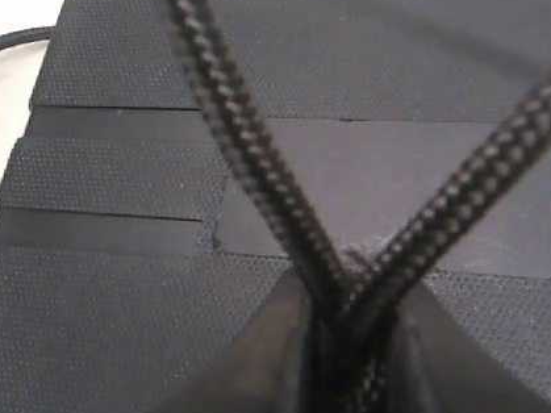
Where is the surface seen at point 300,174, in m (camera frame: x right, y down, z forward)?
(0.007, -0.009, 0.190)

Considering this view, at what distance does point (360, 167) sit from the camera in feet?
0.609

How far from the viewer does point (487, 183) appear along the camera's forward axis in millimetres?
83

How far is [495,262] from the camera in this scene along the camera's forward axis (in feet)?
0.547

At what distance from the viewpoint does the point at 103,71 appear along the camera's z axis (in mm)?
222

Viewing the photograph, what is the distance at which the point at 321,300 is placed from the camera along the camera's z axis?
0.103 metres

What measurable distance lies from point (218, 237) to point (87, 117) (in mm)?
65

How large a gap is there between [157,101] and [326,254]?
12.7 centimetres

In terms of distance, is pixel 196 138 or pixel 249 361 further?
pixel 196 138

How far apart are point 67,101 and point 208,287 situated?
0.084 metres

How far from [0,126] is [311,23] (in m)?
0.168

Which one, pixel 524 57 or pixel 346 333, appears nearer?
pixel 346 333

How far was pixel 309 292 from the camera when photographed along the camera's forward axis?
0.104 m

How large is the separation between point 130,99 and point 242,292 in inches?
3.05

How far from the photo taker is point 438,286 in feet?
0.553

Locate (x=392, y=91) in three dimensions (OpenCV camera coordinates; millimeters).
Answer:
(35, -35, 191)

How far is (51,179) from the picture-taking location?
21.1 centimetres

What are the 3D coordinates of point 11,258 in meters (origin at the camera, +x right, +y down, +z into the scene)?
(-0.079, 0.015, 0.206)

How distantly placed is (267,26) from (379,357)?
136mm

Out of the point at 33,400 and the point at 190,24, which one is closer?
the point at 190,24

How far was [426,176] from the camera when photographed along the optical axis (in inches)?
7.06
